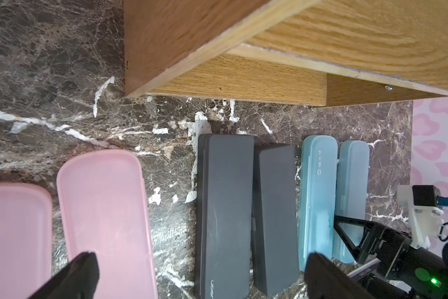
Sideways distance, fingertips to the outer translucent blue case at (319, 161)? Answer: right: 0.195 meters
Question for the scene: gripper goes 0.1 meters ahead in its facing direction — is the outer translucent blue case at (319, 161) still beyond it? Reply YES or NO. Answer: YES
Determine how far the end effector tips are from the pink case at (100, 181). Answer: 0.141 meters
